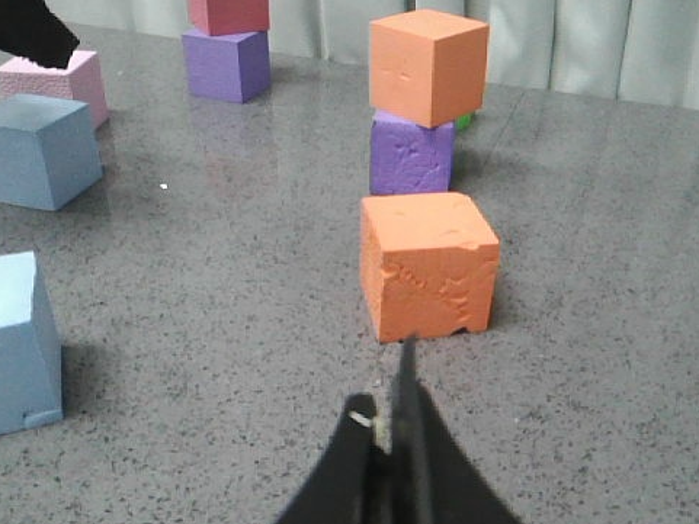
In this picture, how far from the camera is pixel x=587, y=57?
Answer:
around 28.2in
is pixel x=298, y=26 nearer to camera compared to pixel x=284, y=202
Reply YES or NO.
Answer:
NO
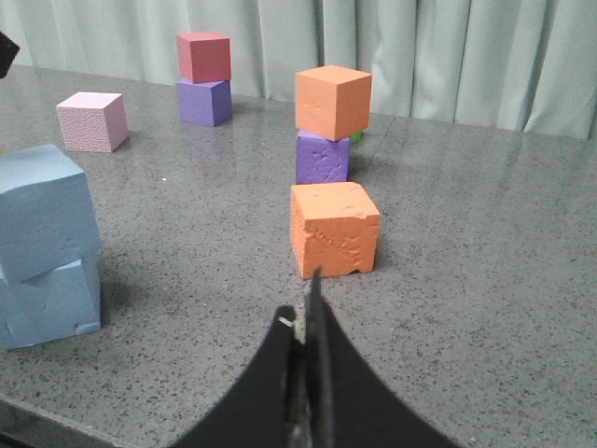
In this picture, how far from the camera is pixel x=520, y=430?
Answer:
around 10.7in
is pixel x=307, y=316 nearer to camera compared to pixel x=275, y=46
Reply YES or NO.
Answer:
YES
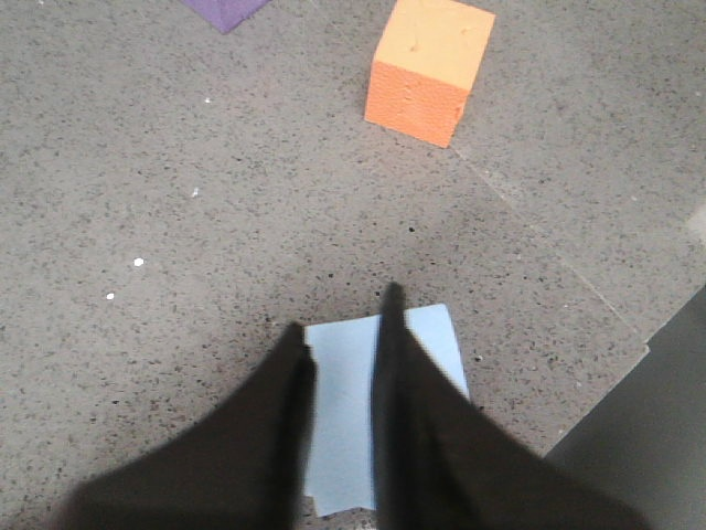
In this picture, how far from the camera is pixel x=520, y=314?
Answer:
around 12.6in
is pixel x=297, y=120 nearer to camera compared to pixel x=179, y=335
Reply YES or NO.
Answer:
NO
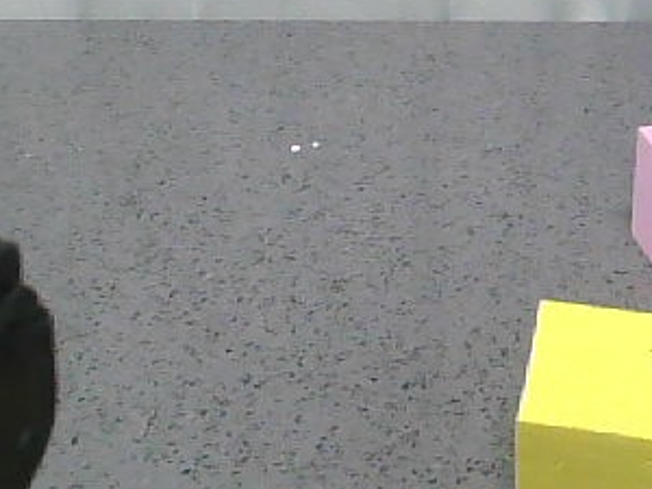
In this picture, how far from the camera is pixel x=105, y=348?
Answer:
around 18.7in
is pixel x=33, y=405 nearer to camera compared to pixel x=94, y=314
Reply YES or NO.
Answer:
YES
